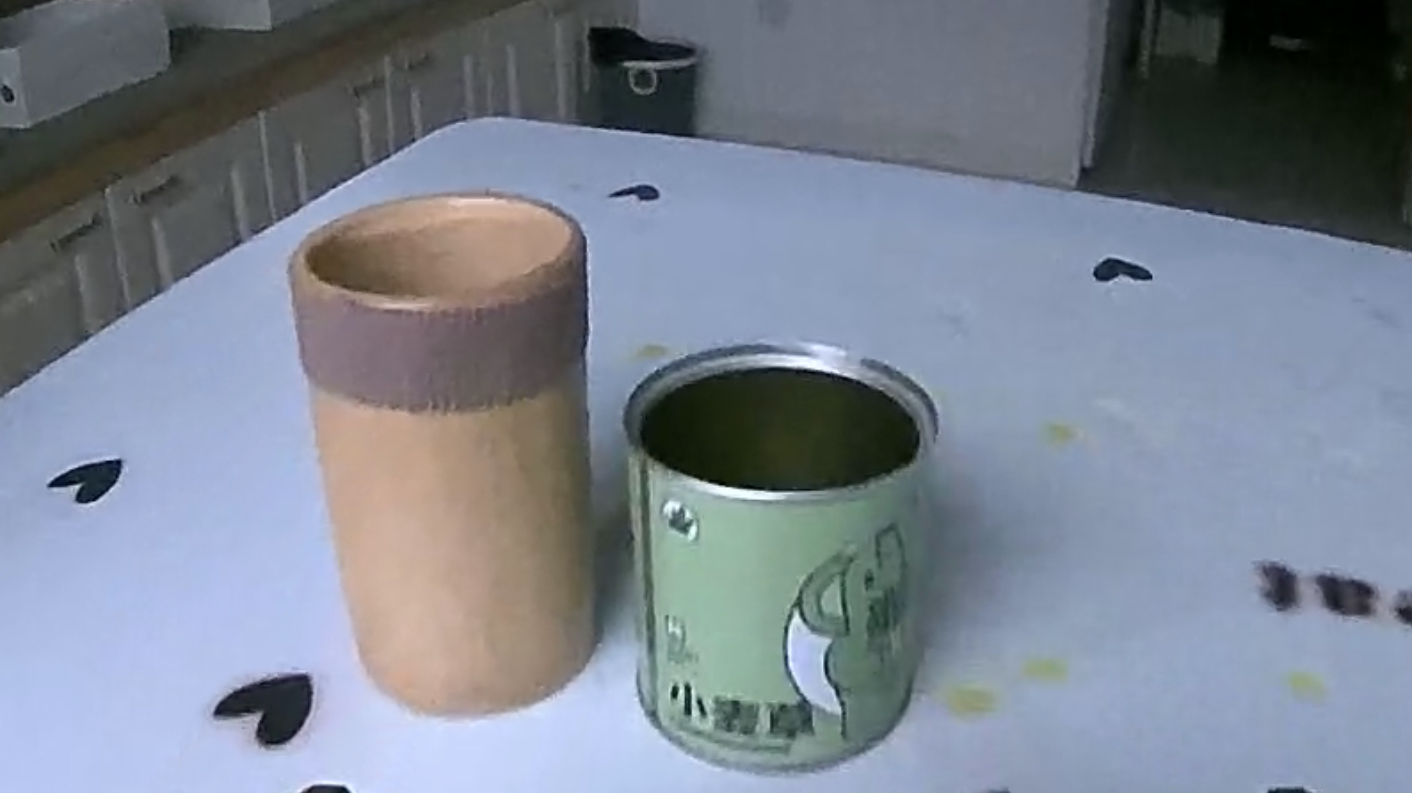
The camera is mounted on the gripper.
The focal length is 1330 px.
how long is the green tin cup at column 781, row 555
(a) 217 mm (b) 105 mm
b
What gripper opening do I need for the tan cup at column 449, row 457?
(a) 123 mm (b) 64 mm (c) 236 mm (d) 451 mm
b
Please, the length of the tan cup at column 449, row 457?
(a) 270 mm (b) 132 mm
b
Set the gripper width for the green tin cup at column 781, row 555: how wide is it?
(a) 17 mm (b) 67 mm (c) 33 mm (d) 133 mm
b
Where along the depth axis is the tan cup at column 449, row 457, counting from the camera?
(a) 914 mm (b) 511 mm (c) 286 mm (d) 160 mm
c
